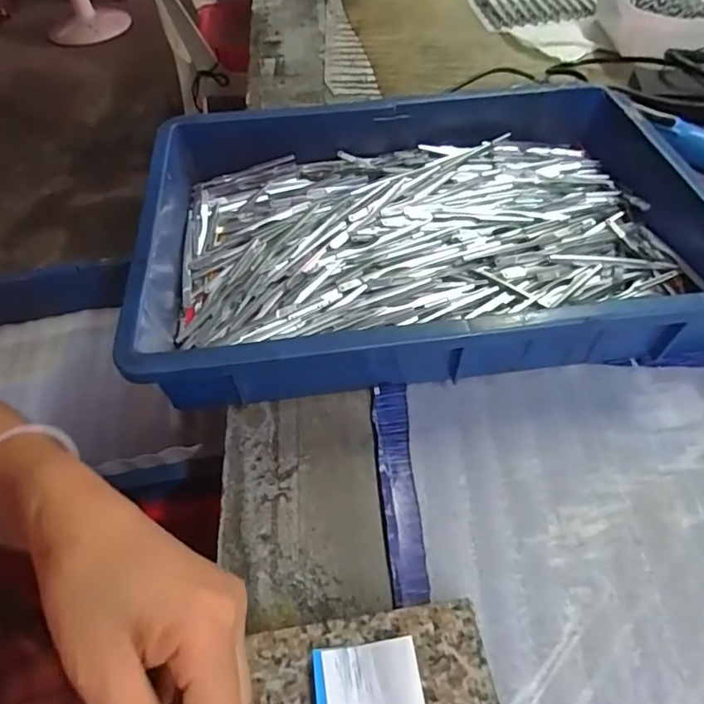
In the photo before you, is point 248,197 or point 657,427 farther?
point 248,197

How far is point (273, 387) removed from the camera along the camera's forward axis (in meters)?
0.359

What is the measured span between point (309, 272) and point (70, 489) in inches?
9.36

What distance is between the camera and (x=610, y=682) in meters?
0.287

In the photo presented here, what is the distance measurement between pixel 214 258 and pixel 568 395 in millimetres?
300

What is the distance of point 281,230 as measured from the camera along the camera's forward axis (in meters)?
0.460

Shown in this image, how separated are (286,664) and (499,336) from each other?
21.0 centimetres

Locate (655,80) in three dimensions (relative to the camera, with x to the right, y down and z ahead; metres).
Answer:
(0.357, -0.324, 0.613)

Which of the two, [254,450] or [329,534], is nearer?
[329,534]

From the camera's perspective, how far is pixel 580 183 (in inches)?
19.18

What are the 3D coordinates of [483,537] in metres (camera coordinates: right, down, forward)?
(0.078, 0.108, 0.329)

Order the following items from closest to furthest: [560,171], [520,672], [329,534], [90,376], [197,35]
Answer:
[520,672], [329,534], [560,171], [90,376], [197,35]

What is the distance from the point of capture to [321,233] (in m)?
0.449

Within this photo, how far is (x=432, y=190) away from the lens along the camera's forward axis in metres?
0.472

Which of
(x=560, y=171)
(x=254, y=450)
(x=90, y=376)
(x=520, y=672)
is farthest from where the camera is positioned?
(x=90, y=376)

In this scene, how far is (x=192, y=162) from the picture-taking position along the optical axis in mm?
495

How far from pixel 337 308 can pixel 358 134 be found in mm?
203

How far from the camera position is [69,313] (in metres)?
0.652

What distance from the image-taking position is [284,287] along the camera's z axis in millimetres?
414

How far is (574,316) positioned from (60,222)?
1.783m

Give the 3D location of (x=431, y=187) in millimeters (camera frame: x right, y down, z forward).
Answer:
(71, -152, 475)

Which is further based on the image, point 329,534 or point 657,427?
point 657,427

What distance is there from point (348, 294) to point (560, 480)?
0.633 ft
